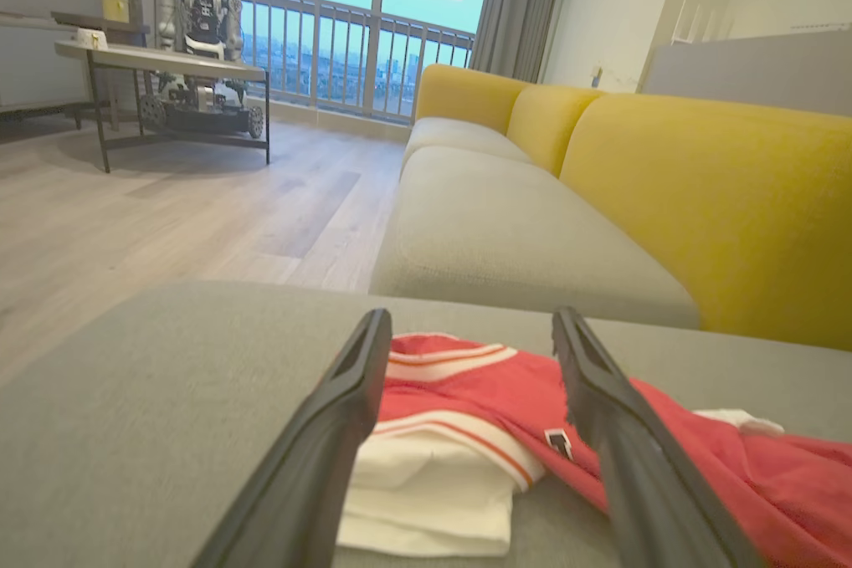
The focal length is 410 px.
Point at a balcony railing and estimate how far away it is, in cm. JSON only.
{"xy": [344, 73], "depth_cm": 352.4}
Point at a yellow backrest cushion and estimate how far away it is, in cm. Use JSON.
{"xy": [787, 205], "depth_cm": 61.9}
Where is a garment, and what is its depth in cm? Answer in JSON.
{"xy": [827, 512], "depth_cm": 19.5}
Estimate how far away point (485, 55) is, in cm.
334.9
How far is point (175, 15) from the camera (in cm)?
213.8
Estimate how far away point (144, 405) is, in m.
0.255
